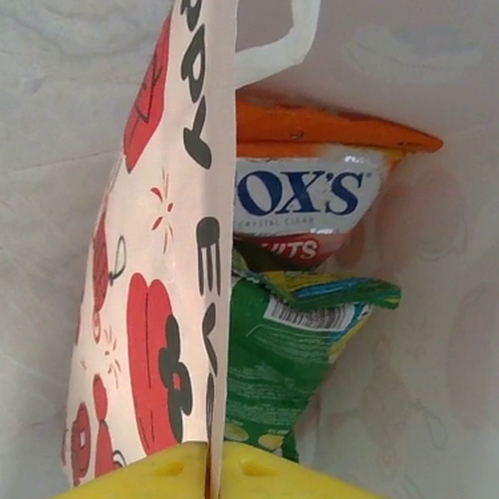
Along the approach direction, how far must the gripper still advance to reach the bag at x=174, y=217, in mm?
25

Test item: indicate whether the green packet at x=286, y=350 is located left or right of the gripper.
right

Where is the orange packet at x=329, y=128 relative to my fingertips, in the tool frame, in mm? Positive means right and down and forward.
48, -32, 145

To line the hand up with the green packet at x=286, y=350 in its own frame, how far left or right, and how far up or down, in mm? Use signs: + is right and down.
33, 55

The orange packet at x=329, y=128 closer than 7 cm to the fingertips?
no

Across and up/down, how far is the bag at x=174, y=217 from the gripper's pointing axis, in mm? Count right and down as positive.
-7, -38

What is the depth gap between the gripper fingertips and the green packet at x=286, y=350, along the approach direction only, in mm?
117

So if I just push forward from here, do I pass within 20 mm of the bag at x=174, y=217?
no

